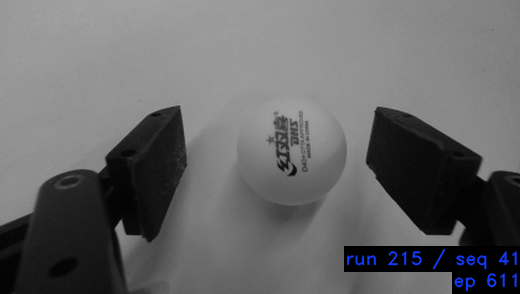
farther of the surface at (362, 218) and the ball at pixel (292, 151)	surface at (362, 218)
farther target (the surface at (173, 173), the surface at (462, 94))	surface at (462, 94)
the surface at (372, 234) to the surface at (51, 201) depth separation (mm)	51
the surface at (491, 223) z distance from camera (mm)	63
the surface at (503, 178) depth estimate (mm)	69
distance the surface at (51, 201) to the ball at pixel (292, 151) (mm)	62
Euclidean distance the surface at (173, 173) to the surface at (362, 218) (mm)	81
